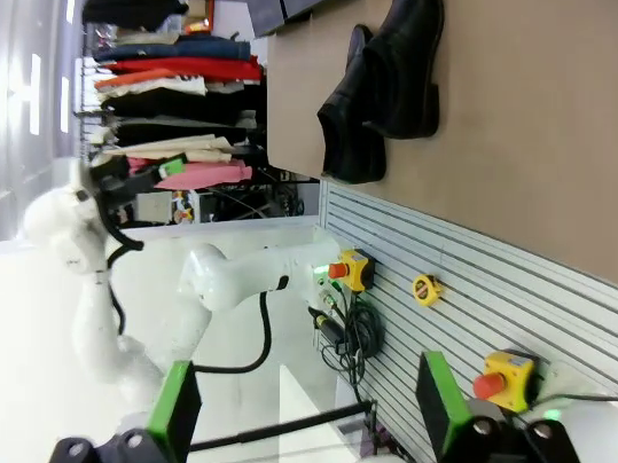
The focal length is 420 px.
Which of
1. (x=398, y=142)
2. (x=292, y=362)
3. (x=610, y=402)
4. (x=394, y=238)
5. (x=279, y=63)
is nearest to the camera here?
(x=610, y=402)

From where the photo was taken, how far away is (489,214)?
0.484 m

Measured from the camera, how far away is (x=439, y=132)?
0.550 m

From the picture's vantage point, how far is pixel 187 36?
5.855ft

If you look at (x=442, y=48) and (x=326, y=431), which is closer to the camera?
(x=442, y=48)

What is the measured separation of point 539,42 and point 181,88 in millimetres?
1709

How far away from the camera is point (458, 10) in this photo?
0.477 metres

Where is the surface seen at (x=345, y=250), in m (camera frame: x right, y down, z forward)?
(0.097, 0.050, 1.102)

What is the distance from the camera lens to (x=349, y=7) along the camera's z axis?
2.325 ft

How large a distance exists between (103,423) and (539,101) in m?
1.520

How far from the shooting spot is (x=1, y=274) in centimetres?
102.3

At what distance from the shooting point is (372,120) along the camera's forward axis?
54.2 cm

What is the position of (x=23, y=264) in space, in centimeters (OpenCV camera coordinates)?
(-86.1, 9.2, 104.9)

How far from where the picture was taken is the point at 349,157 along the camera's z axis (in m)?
0.650

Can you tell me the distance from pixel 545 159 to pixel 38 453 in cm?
170.5

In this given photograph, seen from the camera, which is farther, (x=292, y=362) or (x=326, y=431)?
(x=292, y=362)

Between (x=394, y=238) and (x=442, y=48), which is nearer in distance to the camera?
(x=442, y=48)

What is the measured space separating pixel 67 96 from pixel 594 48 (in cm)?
637.8

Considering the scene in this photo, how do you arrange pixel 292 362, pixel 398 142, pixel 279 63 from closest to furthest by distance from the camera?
pixel 398 142, pixel 279 63, pixel 292 362

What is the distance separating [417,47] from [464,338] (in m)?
0.511

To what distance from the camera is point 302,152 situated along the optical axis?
37.98 inches

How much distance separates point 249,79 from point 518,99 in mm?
1734

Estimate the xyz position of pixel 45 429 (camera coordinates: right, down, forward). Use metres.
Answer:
(-0.933, 0.692, 1.144)
